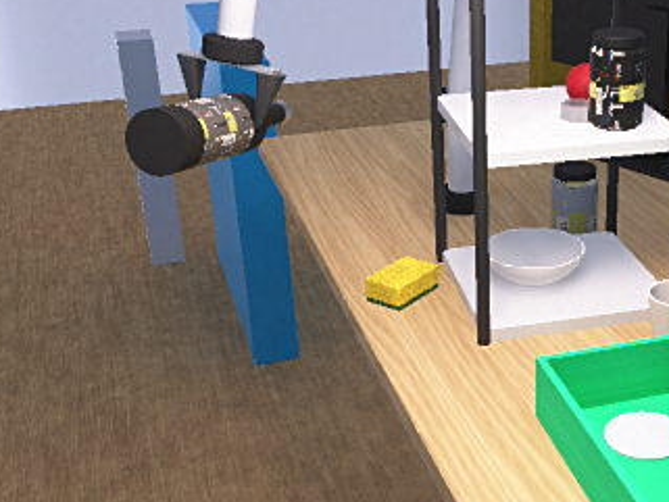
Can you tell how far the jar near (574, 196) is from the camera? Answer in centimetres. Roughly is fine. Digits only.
156
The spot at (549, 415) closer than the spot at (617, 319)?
Yes
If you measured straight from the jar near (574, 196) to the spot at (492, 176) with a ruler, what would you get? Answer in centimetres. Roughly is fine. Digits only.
33
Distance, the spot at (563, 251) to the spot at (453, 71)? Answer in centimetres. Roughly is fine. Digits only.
36
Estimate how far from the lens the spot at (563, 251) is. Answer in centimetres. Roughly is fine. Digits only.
147
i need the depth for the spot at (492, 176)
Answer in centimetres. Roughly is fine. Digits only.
188
